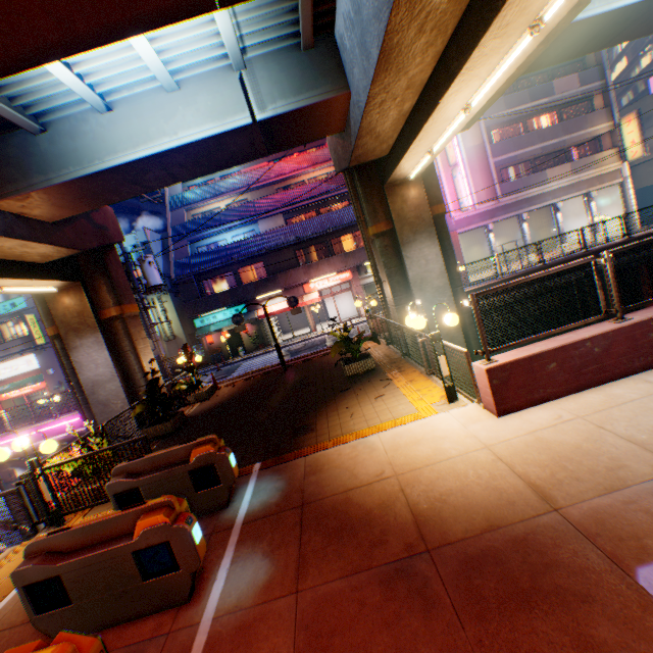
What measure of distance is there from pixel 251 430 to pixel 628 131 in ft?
113

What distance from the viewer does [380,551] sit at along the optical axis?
3.80 meters

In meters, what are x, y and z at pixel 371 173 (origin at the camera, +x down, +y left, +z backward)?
(-6.14, -1.83, -13.14)

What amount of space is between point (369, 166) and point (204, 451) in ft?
39.4

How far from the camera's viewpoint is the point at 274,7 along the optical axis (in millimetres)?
7062

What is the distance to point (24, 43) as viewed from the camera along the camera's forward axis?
463 centimetres

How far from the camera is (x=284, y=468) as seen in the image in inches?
250

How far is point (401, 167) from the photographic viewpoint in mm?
11117

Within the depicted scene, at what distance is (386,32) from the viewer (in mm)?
5418

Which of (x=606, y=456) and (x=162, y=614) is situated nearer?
(x=162, y=614)

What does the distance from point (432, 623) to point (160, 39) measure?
10.7 meters

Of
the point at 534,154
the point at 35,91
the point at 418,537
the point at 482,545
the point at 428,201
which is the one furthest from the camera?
the point at 534,154

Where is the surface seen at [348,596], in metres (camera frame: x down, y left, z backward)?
(2.79, -0.23, -3.38)

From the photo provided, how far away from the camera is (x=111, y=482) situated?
5.55 metres

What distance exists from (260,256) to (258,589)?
81.1ft

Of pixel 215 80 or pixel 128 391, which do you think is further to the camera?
pixel 128 391

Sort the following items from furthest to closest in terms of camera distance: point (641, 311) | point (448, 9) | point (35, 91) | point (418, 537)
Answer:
point (35, 91)
point (641, 311)
point (448, 9)
point (418, 537)

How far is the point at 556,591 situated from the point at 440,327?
37.2 feet

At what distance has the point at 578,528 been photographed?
131 inches

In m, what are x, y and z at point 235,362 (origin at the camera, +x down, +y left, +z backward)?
(2.80, 7.06, -25.23)

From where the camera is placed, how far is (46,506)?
692cm

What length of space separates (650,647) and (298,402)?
27.4 ft

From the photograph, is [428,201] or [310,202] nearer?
[428,201]
